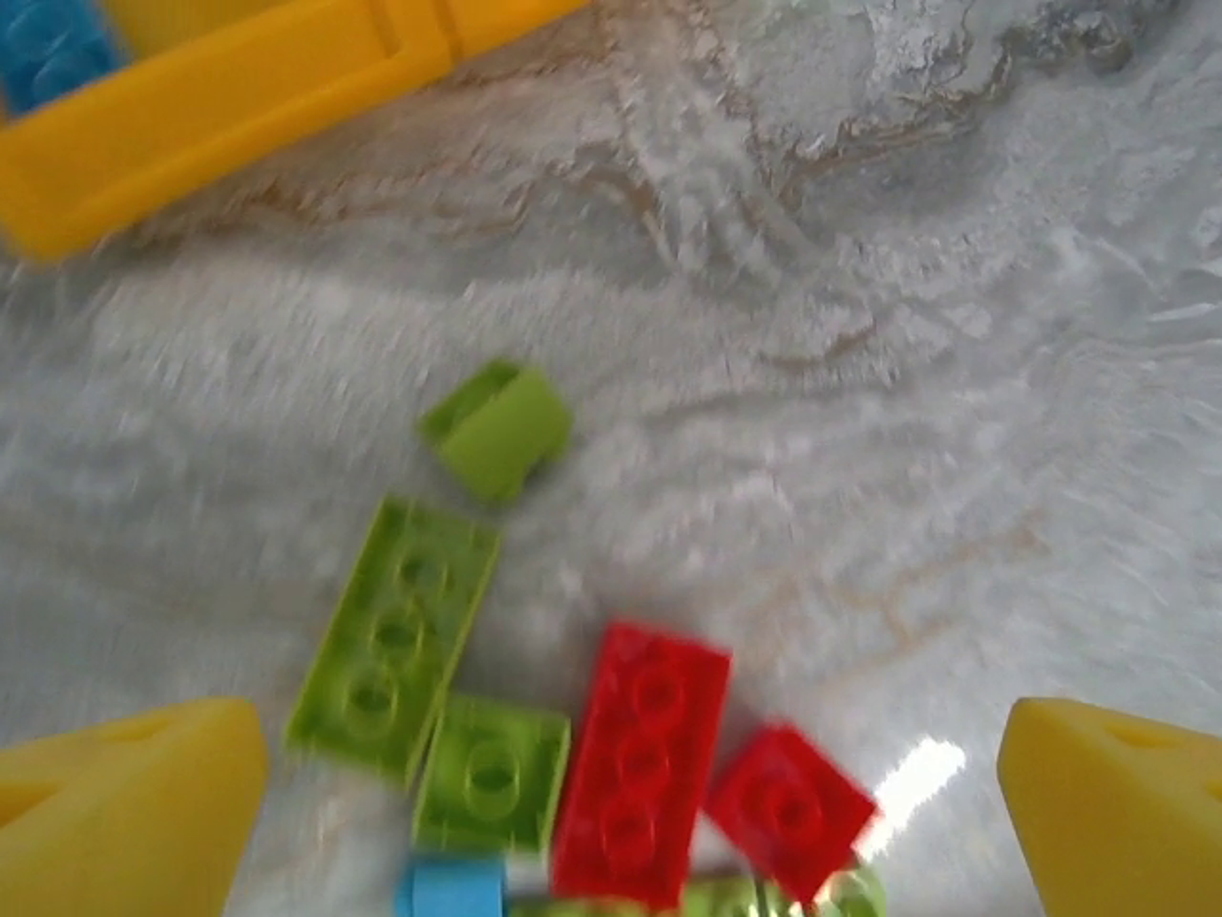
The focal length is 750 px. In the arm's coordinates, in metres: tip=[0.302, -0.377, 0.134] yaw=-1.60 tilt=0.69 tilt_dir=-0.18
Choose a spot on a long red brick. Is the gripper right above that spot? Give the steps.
Long red brick: pixel (640, 765)
Spot straight below the gripper: (585, 691)
Offset right in the image ≈ 0.014 m
Offset up in the image ≈ -0.018 m
Image right, in the arm's axes = (cos(yaw), sin(yaw)) = (cos(-1.60), sin(-1.60)) = (-0.029, -1.000)
Image up, in the arm's axes = (-sin(yaw), cos(yaw)) = (1.000, -0.029)
Move = offset right × image right + offset up × image up = 0.014 × (-0.029, -1.000) + (-0.018) × (1.000, -0.029) = (-0.018, -0.013) m
Goal = tip + move = (0.302, -0.377) + (-0.018, -0.013) = (0.284, -0.390) m
Length of the move = √((-0.018)² + (-0.013)²) = 0.022 m
Lined up (within 0.02 m)? 0.022 ≥ 0.02, so no
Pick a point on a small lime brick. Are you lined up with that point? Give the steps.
Small lime brick: pixel (493, 772)
Spot straight below the gripper: (585, 691)
Offset right in the image ≈ -0.021 m
Offset up in the image ≈ -0.020 m
Image right, in the arm's axes = (cos(yaw), sin(yaw)) = (cos(-1.60), sin(-1.60)) = (-0.029, -1.000)
Image up, in the arm's axes = (-sin(yaw), cos(yaw)) = (1.000, -0.029)
Move = offset right × image right + offset up × image up = -0.021 × (-0.029, -1.000) + (-0.020) × (1.000, -0.029) = (-0.019, 0.022) m
Goal = tip + move = (0.302, -0.377) + (-0.019, 0.022) = (0.283, -0.355) m
Length of the move = √((-0.019)² + 0.022²) = 0.029 m
Lined up (within 0.02 m)? 0.029 ≥ 0.02, so no
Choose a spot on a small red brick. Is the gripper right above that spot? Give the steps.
Small red brick: pixel (785, 807)
Spot straight below the gripper: (585, 691)
Offset right in the image ≈ 0.050 m
Offset up in the image ≈ -0.029 m
Image right, in the arm's axes = (cos(yaw), sin(yaw)) = (cos(-1.60), sin(-1.60)) = (-0.029, -1.000)
Image up, in the arm's axes = (-sin(yaw), cos(yaw)) = (1.000, -0.029)
Move = offset right × image right + offset up × image up = 0.050 × (-0.029, -1.000) + (-0.029) × (1.000, -0.029) = (-0.030, -0.049) m
Goal = tip + move = (0.302, -0.377) + (-0.030, -0.049) = (0.272, -0.426) m
Length of the move = √((-0.030)² + (-0.049)²) = 0.057 m
Lined up (within 0.02 m)? 0.057 ≥ 0.02, so no
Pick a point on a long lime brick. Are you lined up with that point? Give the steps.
Long lime brick: pixel (392, 640)
Spot straight below the gripper: (585, 691)
Offset right in the image ≈ -0.047 m
Offset up in the image ≈ 0.012 m
Image right, in the arm's axes = (cos(yaw), sin(yaw)) = (cos(-1.60), sin(-1.60)) = (-0.029, -1.000)
Image up, in the arm's axes = (-sin(yaw), cos(yaw)) = (1.000, -0.029)
Move = offset right × image right + offset up × image up = -0.047 × (-0.029, -1.000) + 0.012 × (1.000, -0.029) = (0.013, 0.047) m
Goal = tip + move = (0.302, -0.377) + (0.013, 0.047) = (0.315, -0.330) m
Length of the move = √(0.013² + 0.047²) = 0.049 m
Lined up (within 0.02 m)? 0.049 ≥ 0.02, so no
